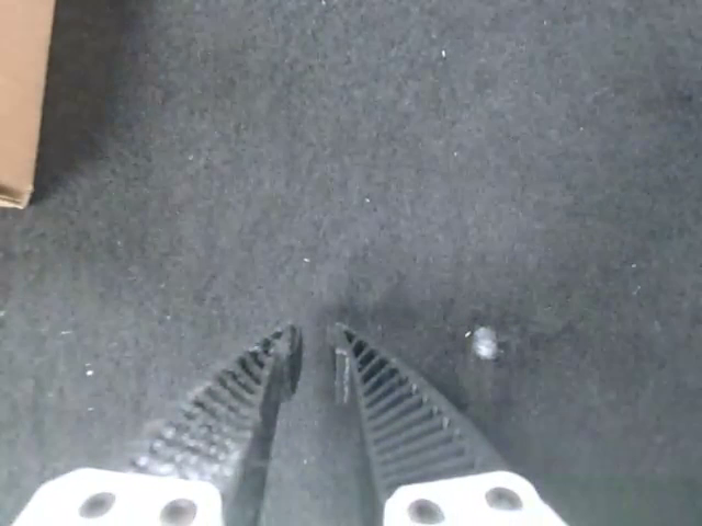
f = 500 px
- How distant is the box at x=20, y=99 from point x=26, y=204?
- I'd say 3.1 centimeters.
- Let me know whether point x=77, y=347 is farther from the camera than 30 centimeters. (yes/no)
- no
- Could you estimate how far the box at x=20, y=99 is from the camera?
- I'd say 14.6 centimeters.
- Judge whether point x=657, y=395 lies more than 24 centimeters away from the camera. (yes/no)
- no
